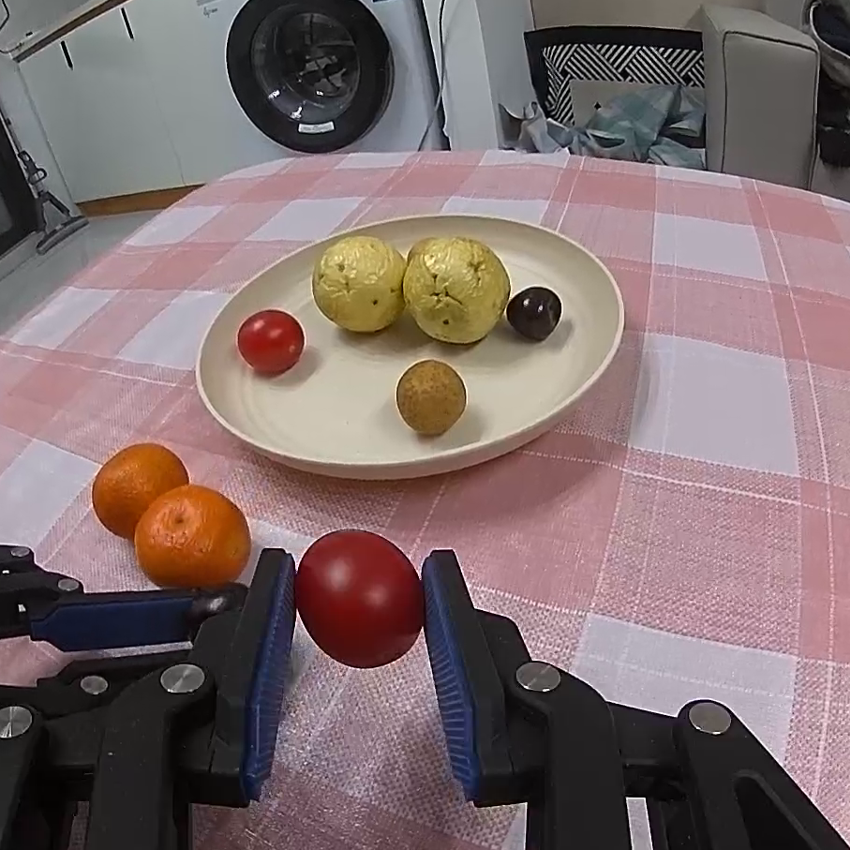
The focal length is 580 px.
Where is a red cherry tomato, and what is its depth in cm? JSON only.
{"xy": [357, 587], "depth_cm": 11.2}
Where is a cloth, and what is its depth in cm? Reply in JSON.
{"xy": [784, 515], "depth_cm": 16.0}
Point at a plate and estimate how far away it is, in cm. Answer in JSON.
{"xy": [326, 418], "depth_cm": 24.6}
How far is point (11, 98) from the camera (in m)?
1.76
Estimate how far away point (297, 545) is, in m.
0.20
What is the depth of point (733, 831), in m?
0.04
